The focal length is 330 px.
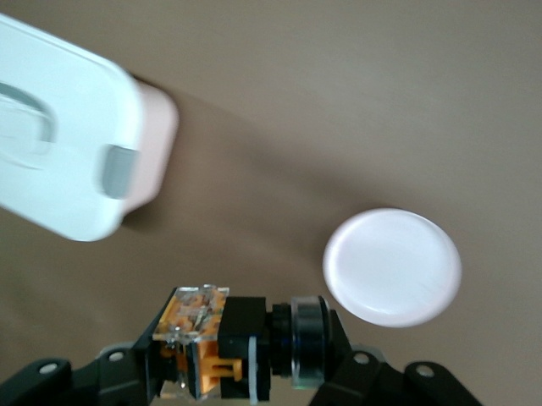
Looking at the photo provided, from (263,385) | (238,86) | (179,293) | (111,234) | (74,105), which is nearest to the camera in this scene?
(263,385)

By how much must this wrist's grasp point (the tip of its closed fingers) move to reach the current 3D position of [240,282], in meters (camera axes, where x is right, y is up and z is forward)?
(-0.046, -0.076, 0.403)

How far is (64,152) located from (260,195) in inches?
10.71

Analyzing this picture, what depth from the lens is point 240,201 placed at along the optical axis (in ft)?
1.750

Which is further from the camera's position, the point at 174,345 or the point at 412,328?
the point at 412,328

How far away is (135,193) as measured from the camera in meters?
0.462

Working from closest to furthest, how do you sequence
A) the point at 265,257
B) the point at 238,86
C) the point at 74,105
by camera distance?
the point at 74,105, the point at 238,86, the point at 265,257

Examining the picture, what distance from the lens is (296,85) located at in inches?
18.63

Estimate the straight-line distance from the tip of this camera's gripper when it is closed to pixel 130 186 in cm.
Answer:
30.8

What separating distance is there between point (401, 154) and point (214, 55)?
0.311 metres

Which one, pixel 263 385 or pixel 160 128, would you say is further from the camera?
pixel 160 128

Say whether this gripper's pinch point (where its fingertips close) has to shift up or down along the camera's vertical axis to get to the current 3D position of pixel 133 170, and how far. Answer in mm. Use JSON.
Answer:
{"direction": "up", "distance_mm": 101}

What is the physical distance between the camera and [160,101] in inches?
18.71

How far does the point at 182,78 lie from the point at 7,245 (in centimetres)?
52.6

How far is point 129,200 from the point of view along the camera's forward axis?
448mm

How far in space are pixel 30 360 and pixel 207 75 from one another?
0.746 m

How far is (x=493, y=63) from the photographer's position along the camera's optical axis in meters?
0.413

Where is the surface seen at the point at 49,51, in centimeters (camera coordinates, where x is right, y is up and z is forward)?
(-26.3, 18.0, 38.1)

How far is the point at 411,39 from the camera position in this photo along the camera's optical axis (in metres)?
0.428

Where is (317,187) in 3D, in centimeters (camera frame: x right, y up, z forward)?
(6.7, 2.6, 49.9)

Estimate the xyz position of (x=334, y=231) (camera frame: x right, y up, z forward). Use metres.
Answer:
(0.096, -0.042, 0.508)

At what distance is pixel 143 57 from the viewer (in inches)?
20.37

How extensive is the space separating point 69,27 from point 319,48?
415 millimetres

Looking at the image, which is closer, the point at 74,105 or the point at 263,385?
the point at 263,385

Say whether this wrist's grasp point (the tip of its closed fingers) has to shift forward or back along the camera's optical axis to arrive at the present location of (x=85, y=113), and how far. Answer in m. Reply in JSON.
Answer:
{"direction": "forward", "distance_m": 0.225}

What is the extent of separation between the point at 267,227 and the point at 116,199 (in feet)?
0.750

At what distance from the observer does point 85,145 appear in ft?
1.306
